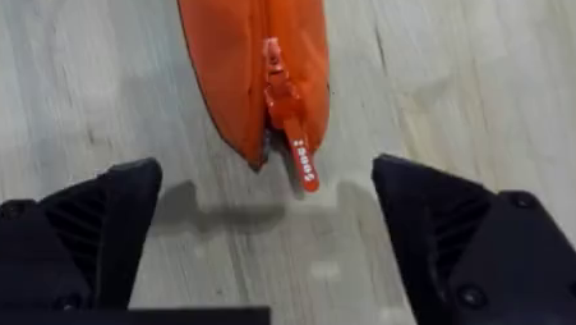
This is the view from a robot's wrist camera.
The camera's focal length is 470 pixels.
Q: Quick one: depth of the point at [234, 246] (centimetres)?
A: Roughly 31.8cm.
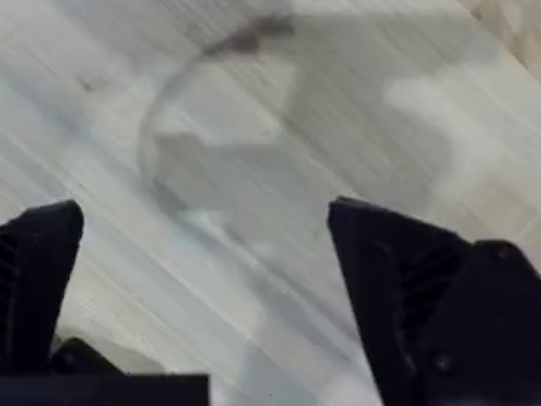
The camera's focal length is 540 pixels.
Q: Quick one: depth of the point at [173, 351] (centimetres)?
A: Roughly 44.7cm.
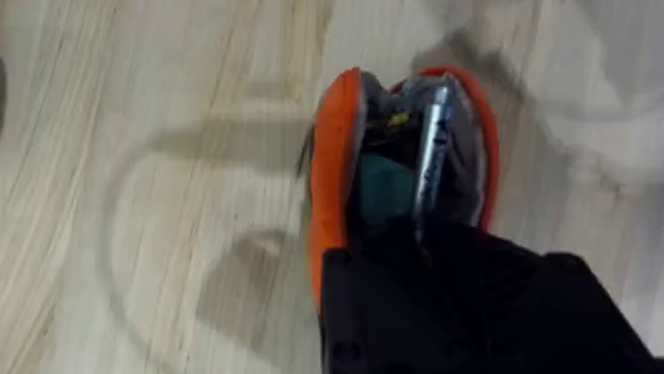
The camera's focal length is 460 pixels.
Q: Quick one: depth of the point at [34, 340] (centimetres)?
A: Roughly 28.7cm.
